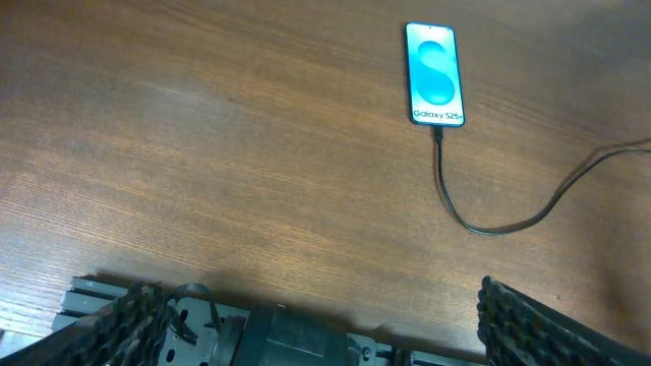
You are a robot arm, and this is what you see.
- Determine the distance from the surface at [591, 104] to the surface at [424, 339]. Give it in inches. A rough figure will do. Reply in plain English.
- ~17 in
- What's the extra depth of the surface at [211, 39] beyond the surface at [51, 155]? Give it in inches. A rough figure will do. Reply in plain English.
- The surface at [211, 39] is farther by 3 in.
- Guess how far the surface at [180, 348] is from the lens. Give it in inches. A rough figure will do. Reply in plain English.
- The surface at [180, 348] sits about 12 in away.
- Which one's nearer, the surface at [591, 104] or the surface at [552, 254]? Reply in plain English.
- The surface at [552, 254], it seems.
